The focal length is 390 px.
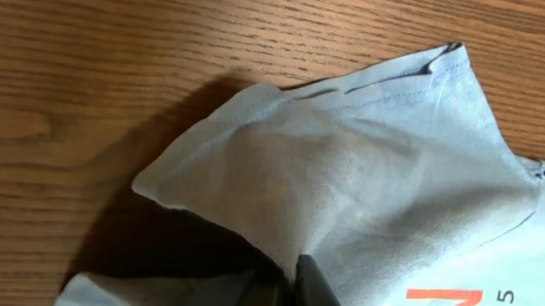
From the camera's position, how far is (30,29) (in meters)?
0.171

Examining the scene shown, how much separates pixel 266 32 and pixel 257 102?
0.035 m

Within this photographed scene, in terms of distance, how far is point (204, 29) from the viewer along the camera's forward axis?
0.182 m

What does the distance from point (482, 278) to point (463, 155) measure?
8.6 cm

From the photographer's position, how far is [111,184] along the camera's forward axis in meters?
0.196

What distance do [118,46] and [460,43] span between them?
0.176 metres

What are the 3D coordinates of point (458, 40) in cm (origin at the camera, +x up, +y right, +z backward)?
(6.1, 10.2, -20.3)

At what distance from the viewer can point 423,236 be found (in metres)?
0.215

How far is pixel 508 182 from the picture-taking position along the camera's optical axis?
0.732 ft

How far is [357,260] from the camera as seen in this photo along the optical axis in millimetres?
215

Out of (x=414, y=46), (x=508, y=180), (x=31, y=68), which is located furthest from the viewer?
(x=508, y=180)

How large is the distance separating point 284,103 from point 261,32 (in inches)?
1.44

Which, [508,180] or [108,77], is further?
[508,180]

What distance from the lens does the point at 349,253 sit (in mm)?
214

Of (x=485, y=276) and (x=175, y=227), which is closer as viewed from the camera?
(x=175, y=227)

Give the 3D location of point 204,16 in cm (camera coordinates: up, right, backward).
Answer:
(6.5, -3.2, -18.1)

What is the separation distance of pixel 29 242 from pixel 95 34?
108 millimetres

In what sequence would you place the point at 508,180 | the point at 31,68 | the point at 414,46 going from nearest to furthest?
the point at 31,68
the point at 414,46
the point at 508,180

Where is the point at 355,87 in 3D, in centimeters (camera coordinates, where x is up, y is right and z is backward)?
(3.5, 4.4, -20.0)

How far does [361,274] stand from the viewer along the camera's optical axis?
215 millimetres

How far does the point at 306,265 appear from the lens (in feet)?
0.274

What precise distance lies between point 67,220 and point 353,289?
15.4cm

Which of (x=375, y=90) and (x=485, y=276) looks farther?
(x=485, y=276)
